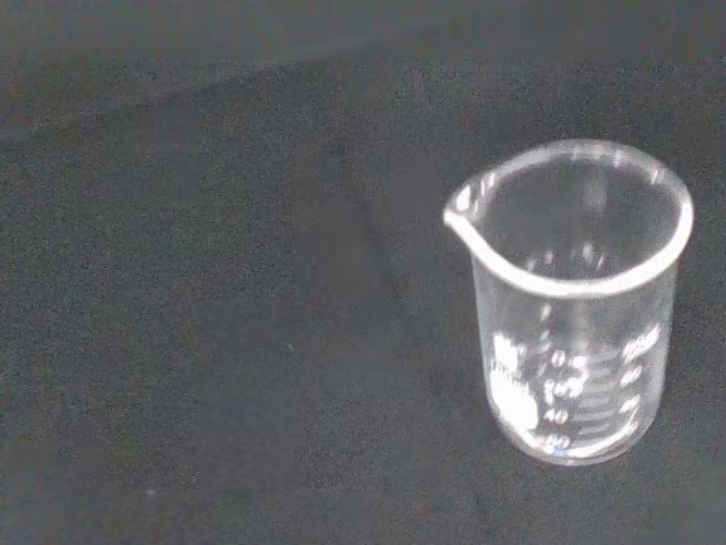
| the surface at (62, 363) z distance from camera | 31.6 cm |
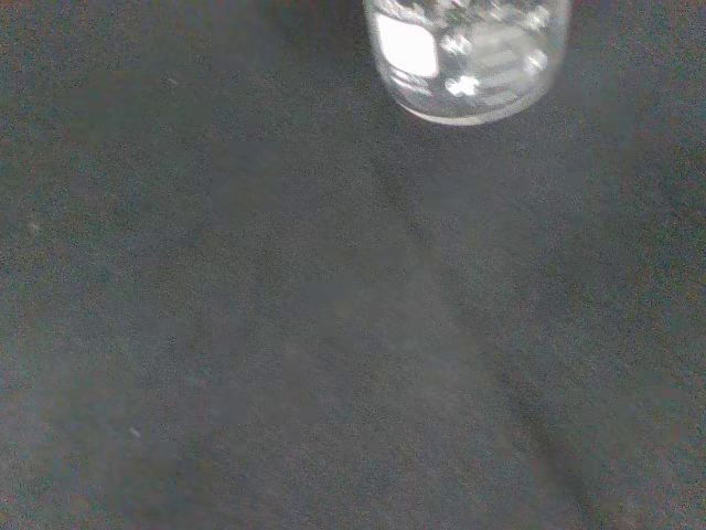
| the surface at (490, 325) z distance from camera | 14.5 cm |
